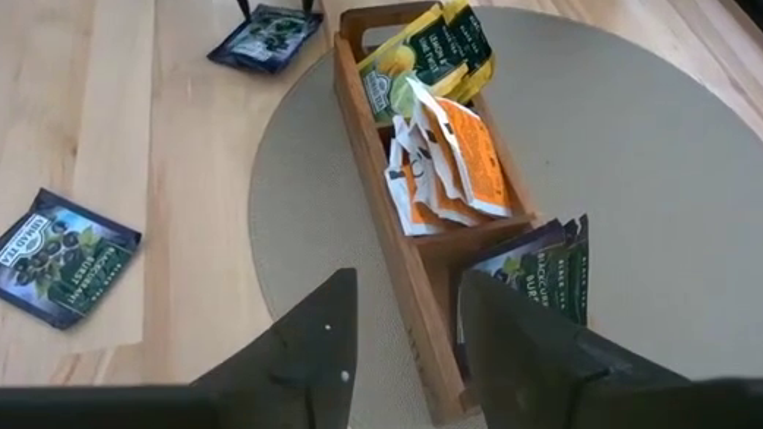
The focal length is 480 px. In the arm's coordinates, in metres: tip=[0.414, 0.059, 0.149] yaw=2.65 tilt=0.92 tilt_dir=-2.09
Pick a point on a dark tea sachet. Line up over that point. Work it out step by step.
Dark tea sachet: pixel (54, 262)
Going straight down, the gripper lands at: (378, 407)
Gap right in the picture ≈ -0.185 m
Gap up in the picture ≈ 0.073 m
Picture right, in the arm's axes = (cos(yaw), sin(yaw)) = (cos(2.65), sin(2.65)) = (-0.882, 0.472)
Picture up, in the arm's axes = (-sin(yaw), cos(yaw)) = (-0.472, -0.882)
Move = gap right × picture right + gap up × picture up = -0.185 × (-0.882, 0.472) + 0.073 × (-0.472, -0.882) = (0.129, -0.152) m
Goal = tip + move = (0.414, 0.059) + (0.129, -0.152) = (0.543, -0.093) m
Length of the move = √(0.129² + (-0.152)²) = 0.199 m
Lined up before the move (within 0.02 m)? 0.199 ≥ 0.02, so no
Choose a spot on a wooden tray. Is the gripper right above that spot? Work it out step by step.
Wooden tray: pixel (422, 258)
Going straight down, the gripper lands at: (378, 407)
Gap right in the picture ≈ 0.022 m
Gap up in the picture ≈ 0.069 m
Picture right, in the arm's axes = (cos(yaw), sin(yaw)) = (cos(2.65), sin(2.65)) = (-0.882, 0.472)
Picture up, in the arm's axes = (-sin(yaw), cos(yaw)) = (-0.472, -0.882)
Move = gap right × picture right + gap up × picture up = 0.022 × (-0.882, 0.472) + 0.069 × (-0.472, -0.882) = (-0.052, -0.050) m
Goal = tip + move = (0.414, 0.059) + (-0.052, -0.050) = (0.362, 0.009) m
Length of the move = √((-0.052)² + (-0.050)²) = 0.072 m
Lined up (within 0.02 m)? 0.072 ≥ 0.02, so no
